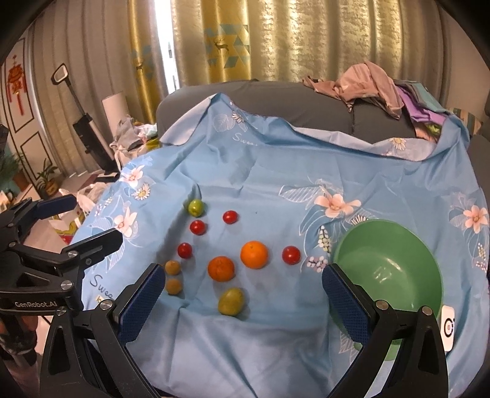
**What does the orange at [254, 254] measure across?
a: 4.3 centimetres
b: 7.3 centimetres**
a

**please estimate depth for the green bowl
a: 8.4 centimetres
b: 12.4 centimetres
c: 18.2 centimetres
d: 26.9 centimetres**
d

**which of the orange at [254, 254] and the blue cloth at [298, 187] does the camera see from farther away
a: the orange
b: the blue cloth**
b

